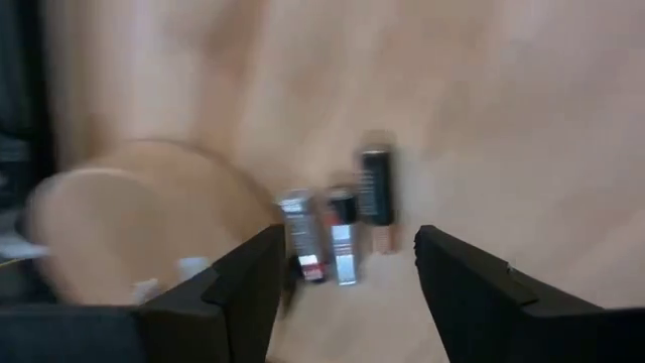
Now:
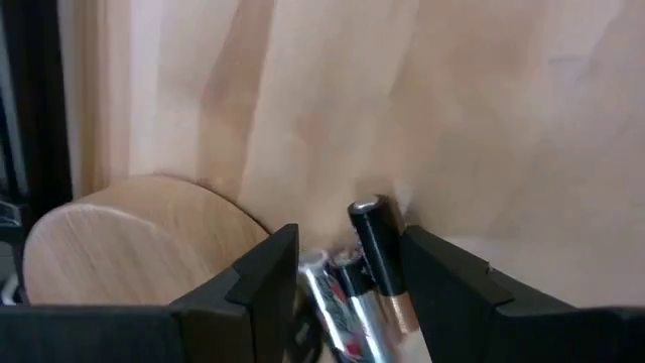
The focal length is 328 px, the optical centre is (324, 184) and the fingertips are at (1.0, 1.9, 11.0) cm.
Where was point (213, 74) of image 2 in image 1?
[214, 22]
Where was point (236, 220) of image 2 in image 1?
[231, 179]
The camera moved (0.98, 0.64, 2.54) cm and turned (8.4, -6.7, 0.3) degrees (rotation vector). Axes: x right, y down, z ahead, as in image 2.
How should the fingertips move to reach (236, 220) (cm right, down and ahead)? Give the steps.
Same point in image 1: (231, 179)
Lens distortion: small
Without the rotation = (231, 179) rotated by (-8.4, 6.7, -0.3) degrees = (271, 227)
Disparity in x = 271 − 236 = 35 px
Pixels from centre = 271 − 324 = -53 px
Depth = (focal length × move right − pixels from centre × move ahead) / disparity = (328 × 0.98 − (-53) × 2.54) / 35 = (321.44 − (-134.62)) / 35 = 456.06 / 35 = 13.0 cm
Right of the camera = (x − centre x) × depth / focal length = (236 − 324) × 13.0 / 328 = -3.5 cm
Down from the camera = (y − centre y) × depth / focal length = (220 − 184) × 13.0 / 328 = 1.4 cm
From the fingertips = (right, down, depth) − fingertips = (-3.5, 1.4, 13.0) − (1.0, 1.9, 11.0) = (-4.5, -0.5, 2.0) cm
Is that point where the fingertips would close? no
